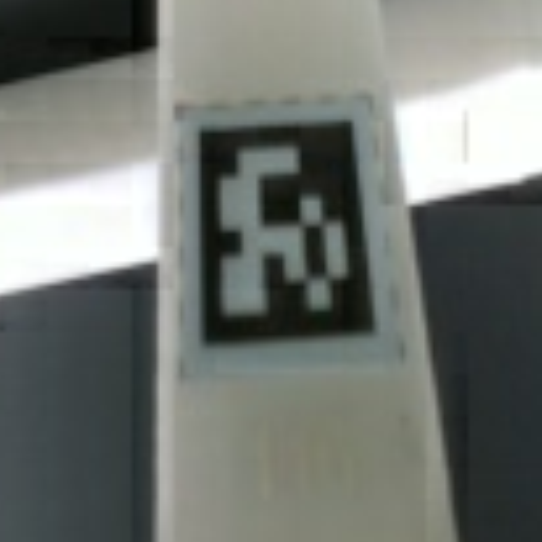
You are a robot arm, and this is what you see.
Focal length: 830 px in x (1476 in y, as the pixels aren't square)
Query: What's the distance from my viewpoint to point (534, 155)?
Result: 22.3 centimetres
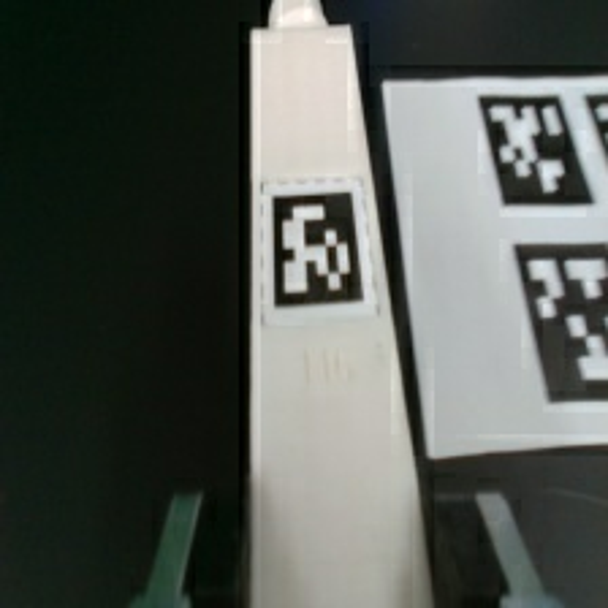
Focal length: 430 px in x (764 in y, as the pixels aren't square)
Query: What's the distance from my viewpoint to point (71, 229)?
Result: 20.4 centimetres
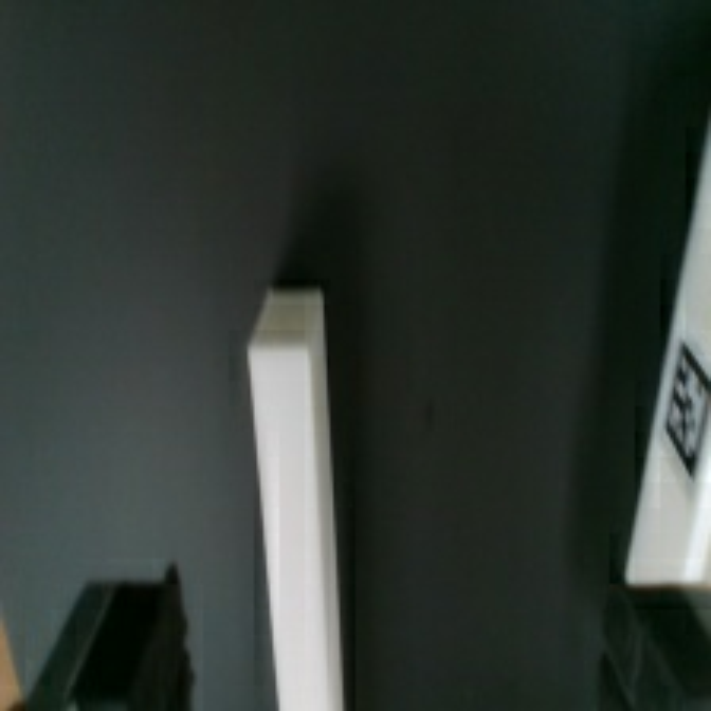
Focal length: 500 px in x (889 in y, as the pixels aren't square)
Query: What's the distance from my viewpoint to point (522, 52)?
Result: 16.7 centimetres
